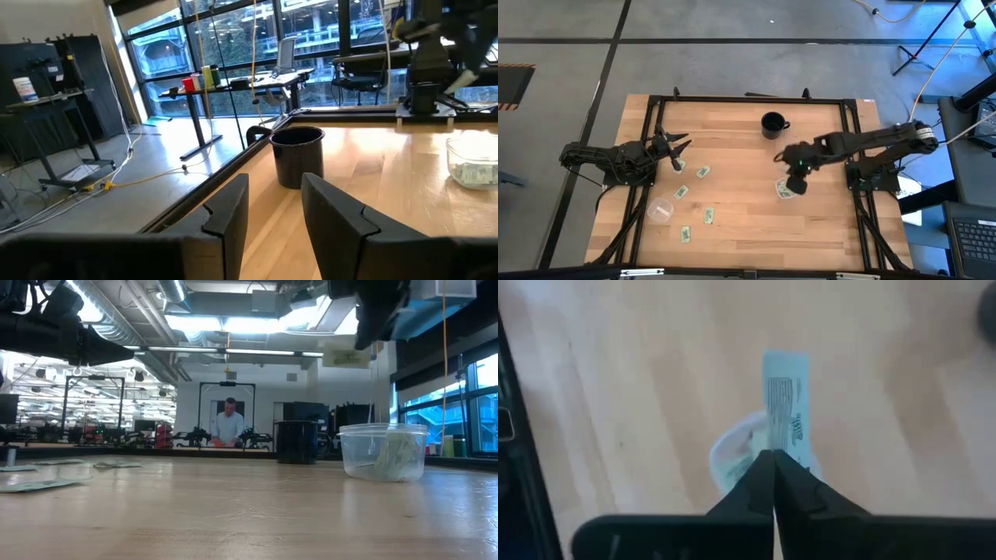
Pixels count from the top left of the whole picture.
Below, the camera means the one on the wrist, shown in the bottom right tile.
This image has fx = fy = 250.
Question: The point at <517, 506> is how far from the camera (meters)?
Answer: roughly 0.322 meters

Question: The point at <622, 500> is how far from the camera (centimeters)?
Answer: roughly 30.3 centimeters

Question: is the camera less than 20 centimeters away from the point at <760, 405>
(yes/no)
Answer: no

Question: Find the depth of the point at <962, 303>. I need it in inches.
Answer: roughly 9.3 inches

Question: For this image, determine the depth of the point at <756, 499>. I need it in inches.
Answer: roughly 2.4 inches

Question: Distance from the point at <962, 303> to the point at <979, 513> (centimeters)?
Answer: roughly 20.1 centimeters

